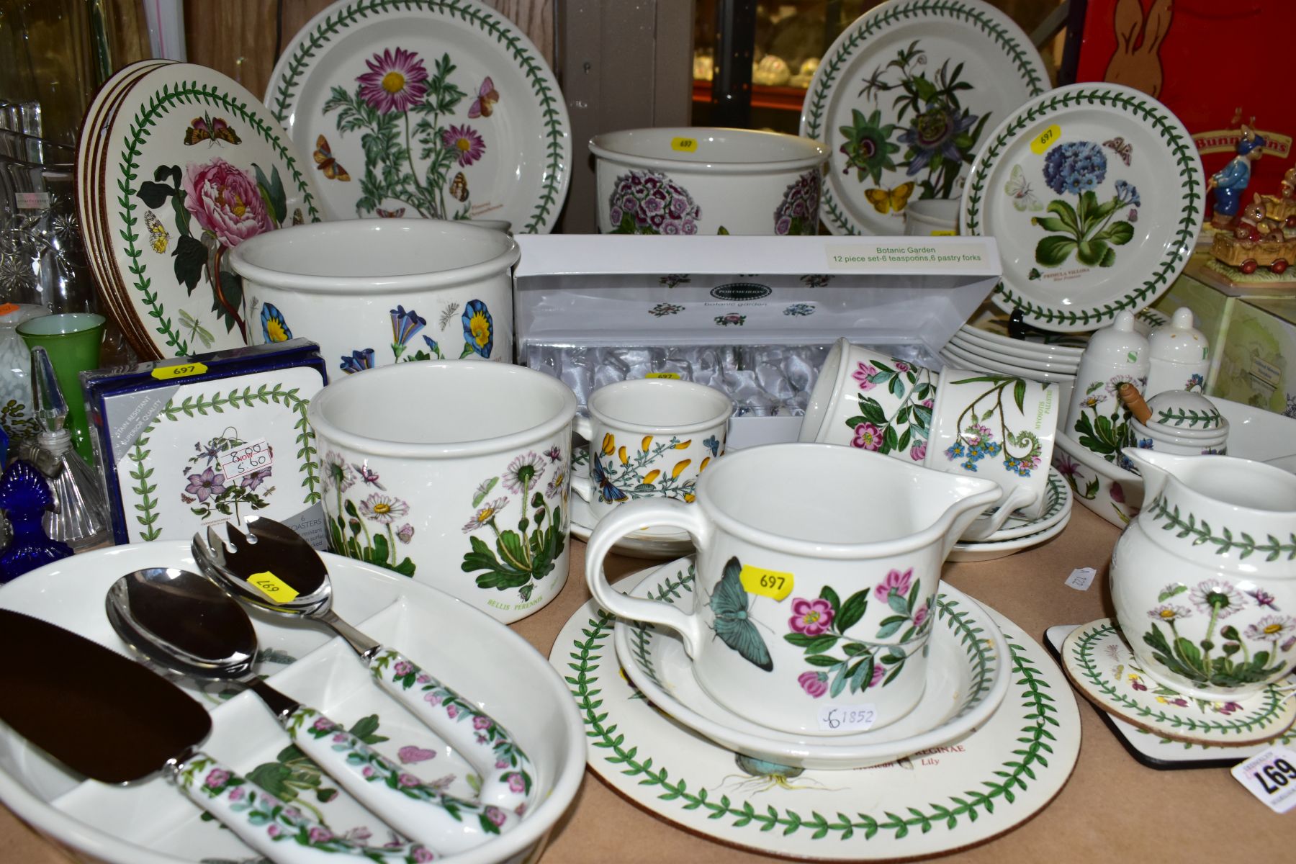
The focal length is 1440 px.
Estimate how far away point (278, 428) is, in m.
0.777
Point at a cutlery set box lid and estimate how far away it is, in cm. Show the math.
Pixel: (739, 309)
Endpoints: (518, 320), (991, 289)
Apparent span = sqrt((991 - 518)^2 + (320 - 289)^2) = 474 px
Real span ≈ 31.9 cm
Depth = focal length * real span / apparent span = 1440 * 31.9 / 474 = 96.9 cm
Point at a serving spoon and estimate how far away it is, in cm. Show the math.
Pixel: (230, 653)
Endpoints: (121, 579), (479, 844)
Apparent span = sqrt((479 - 121)^2 + (844 - 579)^2) = 445 px
Real span ≈ 20.8 cm
Depth = focal length * real span / apparent span = 1440 * 20.8 / 445 = 67.3 cm
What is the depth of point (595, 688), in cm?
68.2
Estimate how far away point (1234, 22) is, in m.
1.138
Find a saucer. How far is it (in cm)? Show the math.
Pixel: (920, 729)
Endpoints: (621, 664), (1002, 695)
Apparent span = sqrt((1002 - 621)^2 + (695 - 664)^2) = 382 px
Real span ≈ 17.7 cm
Depth = focal length * real span / apparent span = 1440 * 17.7 / 382 = 66.7 cm
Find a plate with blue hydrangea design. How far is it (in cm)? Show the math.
Pixel: (1085, 204)
Endpoints: (1033, 325), (1137, 92)
Apparent span = sqrt((1137 - 1033)^2 + (325 - 92)^2) = 255 px
Real span ≈ 18.7 cm
Depth = focal length * real span / apparent span = 1440 * 18.7 / 255 = 105.6 cm
